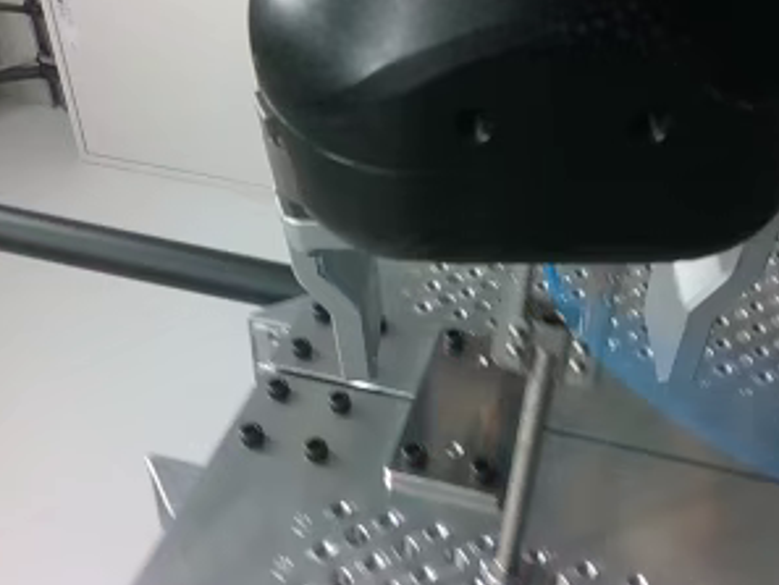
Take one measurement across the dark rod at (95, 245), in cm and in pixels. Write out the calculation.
True span ≈ 2.8 cm
Edge pixels: (90, 270), (99, 226)
Apparent span = √((99 − 90)² + (270 − 226)²) = 45 px
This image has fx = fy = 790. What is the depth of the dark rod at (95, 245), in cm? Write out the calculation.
Depth = focal length × true span ÷ apparent span = 790 × 2.8 ÷ 45 = 49.2 cm
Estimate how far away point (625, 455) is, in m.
0.360
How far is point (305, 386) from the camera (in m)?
0.376
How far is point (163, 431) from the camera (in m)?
1.273
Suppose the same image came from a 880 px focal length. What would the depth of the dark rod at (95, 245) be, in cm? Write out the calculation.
Depth = focal length × true span ÷ apparent span = 880 × 2.8 ÷ 45 = 54.8 cm
